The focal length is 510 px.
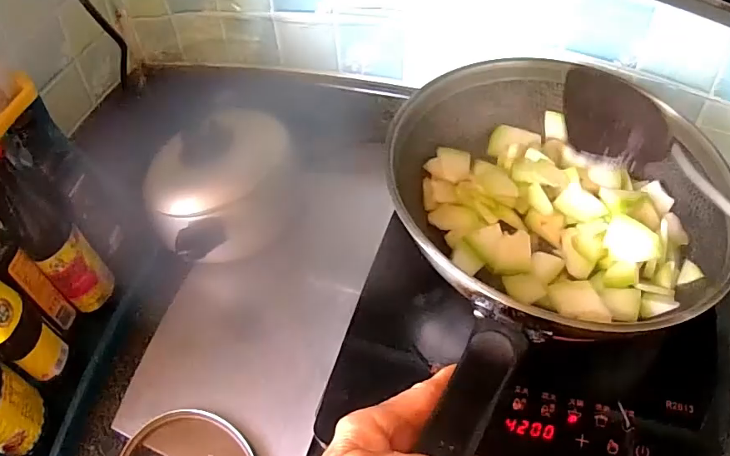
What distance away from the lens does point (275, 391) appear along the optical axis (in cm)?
52.0

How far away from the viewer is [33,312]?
50.4 cm

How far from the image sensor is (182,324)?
60.6 cm

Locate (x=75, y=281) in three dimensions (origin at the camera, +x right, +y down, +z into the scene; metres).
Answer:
(-0.369, 0.048, 0.569)

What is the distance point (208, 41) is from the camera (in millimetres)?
783

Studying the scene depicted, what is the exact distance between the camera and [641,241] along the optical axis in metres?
0.379

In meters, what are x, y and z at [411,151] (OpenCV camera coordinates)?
(0.039, -0.068, 0.449)

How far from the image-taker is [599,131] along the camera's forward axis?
39.8 cm

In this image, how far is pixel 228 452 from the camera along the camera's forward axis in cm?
50.2

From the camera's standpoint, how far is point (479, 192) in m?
0.446

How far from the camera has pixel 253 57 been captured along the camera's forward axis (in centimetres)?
78.4
